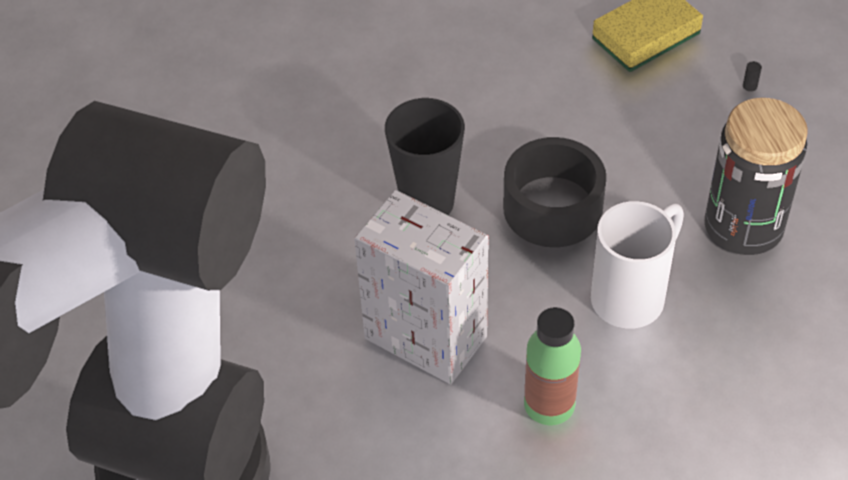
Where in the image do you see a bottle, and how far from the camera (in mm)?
(552, 368), 1182 mm

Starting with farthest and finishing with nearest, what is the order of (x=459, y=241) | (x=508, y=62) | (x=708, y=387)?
(x=508, y=62)
(x=708, y=387)
(x=459, y=241)

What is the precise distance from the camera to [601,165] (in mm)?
1364

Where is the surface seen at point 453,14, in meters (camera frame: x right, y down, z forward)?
(0.031, -0.239, 1.561)

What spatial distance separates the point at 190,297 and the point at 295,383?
25.9 centimetres

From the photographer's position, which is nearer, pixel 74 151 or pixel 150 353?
pixel 74 151

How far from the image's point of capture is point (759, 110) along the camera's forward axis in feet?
4.18

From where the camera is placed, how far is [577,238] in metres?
1.36

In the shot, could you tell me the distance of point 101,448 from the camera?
3.684 feet

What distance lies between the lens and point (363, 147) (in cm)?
144.9

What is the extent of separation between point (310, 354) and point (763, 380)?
39.6 centimetres

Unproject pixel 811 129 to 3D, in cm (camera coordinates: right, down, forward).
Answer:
(38.1, -10.9, 144.8)

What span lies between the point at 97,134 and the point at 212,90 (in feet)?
1.69

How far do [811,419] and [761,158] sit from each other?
0.23 meters

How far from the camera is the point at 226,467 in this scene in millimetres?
1143

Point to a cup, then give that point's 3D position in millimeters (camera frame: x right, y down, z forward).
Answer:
(426, 137), at (2, -96, 1373)

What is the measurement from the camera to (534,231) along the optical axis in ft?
4.45

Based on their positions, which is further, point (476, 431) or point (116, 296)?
point (476, 431)

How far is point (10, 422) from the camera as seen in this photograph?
1.27 m
